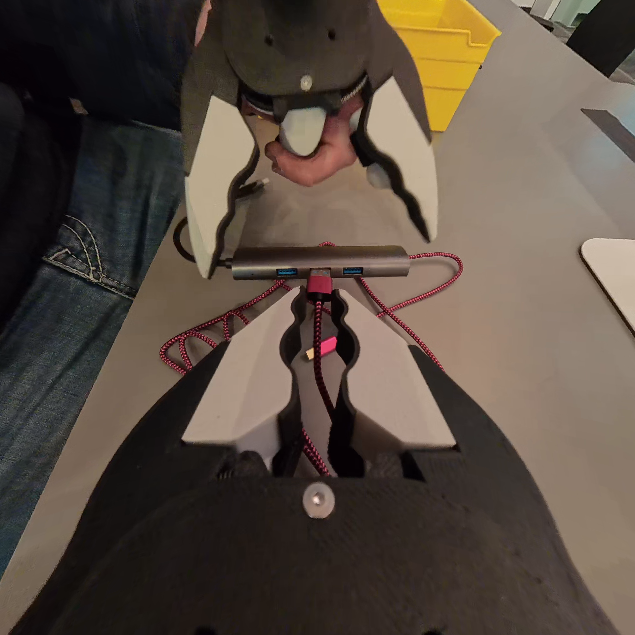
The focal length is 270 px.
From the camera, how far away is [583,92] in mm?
493

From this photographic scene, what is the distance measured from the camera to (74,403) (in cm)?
21.5

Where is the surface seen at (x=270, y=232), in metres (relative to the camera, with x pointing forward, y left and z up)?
(0.259, 0.046, 0.083)

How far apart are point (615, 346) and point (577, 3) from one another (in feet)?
18.202

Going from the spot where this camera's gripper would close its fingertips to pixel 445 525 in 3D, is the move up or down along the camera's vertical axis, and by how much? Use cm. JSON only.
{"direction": "down", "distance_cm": 5.1}

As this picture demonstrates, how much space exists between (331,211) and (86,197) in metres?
0.233

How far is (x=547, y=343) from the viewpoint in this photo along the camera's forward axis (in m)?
0.215

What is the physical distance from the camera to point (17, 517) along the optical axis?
0.187 meters

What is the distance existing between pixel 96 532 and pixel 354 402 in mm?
58

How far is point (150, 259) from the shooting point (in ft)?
0.911

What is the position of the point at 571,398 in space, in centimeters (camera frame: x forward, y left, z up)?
(19.2, -18.4, -5.8)

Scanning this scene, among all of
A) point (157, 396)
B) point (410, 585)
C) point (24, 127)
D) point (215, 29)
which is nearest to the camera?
point (410, 585)

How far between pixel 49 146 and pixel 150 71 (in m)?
0.112

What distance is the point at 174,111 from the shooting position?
9.42 inches

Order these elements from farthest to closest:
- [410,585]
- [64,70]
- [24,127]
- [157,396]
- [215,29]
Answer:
[64,70], [24,127], [157,396], [215,29], [410,585]

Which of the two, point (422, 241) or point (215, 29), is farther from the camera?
point (422, 241)

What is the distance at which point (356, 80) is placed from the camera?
139 millimetres

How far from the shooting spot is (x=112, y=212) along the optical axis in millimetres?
264

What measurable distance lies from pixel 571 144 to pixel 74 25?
1.925 ft

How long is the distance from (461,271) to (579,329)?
0.103m

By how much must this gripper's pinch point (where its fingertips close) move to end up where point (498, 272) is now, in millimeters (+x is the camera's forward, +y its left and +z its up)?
(98, -170, 28)

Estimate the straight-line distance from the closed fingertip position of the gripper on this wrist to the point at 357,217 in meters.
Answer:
0.159

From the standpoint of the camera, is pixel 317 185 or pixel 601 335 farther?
pixel 317 185

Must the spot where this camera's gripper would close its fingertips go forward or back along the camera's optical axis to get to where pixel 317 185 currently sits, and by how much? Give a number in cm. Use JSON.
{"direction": "forward", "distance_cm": 15.0}

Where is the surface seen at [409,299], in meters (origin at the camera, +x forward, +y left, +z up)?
(0.225, -0.077, 0.015)

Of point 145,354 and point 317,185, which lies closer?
point 145,354

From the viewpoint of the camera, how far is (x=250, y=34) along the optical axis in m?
0.126
